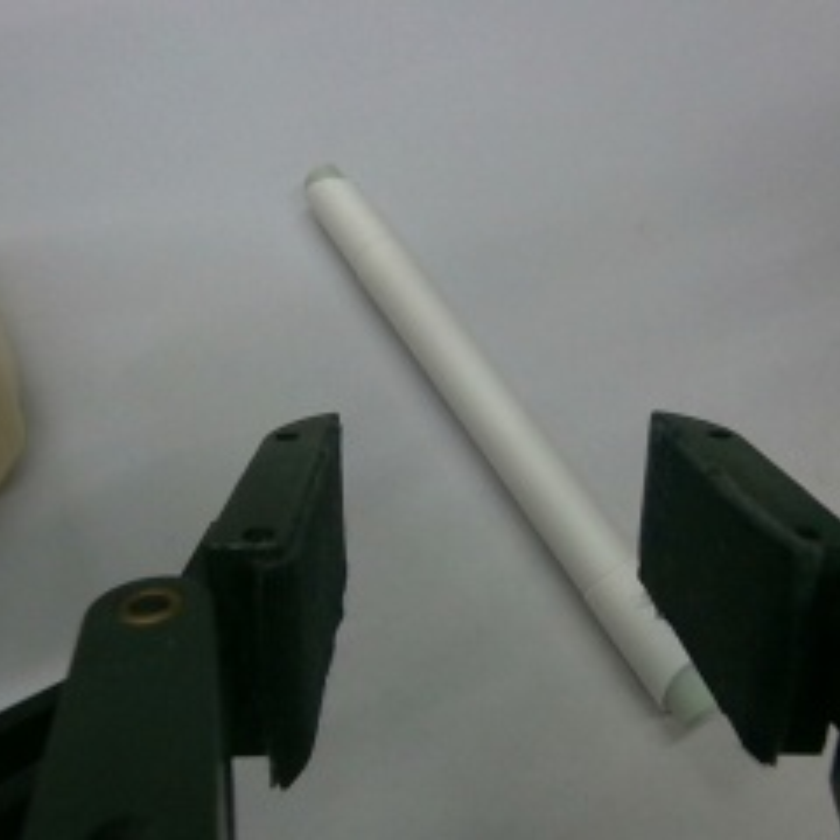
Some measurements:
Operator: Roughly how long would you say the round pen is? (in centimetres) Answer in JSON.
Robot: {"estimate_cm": 14.8}
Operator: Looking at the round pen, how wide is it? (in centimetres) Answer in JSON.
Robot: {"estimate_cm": 1.2}
